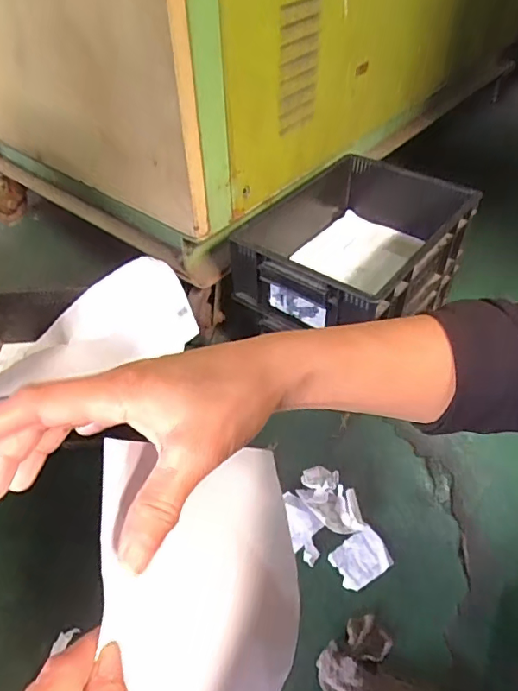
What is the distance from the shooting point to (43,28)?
66.0 cm

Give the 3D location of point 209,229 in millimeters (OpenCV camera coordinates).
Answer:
(-71, -165, 726)

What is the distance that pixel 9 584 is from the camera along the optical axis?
58.0cm

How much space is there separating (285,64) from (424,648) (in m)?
0.759

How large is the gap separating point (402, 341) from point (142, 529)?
15.2cm

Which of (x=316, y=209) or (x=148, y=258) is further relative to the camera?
(x=316, y=209)

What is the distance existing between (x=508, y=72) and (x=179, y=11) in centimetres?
143.2

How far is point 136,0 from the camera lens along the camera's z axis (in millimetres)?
537

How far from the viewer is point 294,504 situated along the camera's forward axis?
67.5cm

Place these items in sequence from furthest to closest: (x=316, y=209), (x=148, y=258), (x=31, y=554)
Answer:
1. (x=316, y=209)
2. (x=148, y=258)
3. (x=31, y=554)

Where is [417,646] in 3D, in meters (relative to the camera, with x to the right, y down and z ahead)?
(0.174, 0.330, 0.561)

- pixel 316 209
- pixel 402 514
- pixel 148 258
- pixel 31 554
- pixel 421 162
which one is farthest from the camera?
pixel 421 162

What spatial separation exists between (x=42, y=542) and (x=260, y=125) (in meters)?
0.616

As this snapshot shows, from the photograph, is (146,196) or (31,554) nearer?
(31,554)

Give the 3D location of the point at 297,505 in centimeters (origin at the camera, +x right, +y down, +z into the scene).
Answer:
(5.1, 21.1, 67.3)

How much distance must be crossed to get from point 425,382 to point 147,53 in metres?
0.512

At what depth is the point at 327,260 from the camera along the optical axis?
91.2 cm

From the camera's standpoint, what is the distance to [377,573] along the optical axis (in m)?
0.610

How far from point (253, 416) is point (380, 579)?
1.553 ft

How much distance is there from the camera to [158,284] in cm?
78.4

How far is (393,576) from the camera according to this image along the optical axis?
61.4cm

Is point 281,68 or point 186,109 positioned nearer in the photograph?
point 186,109

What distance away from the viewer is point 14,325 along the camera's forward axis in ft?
2.790
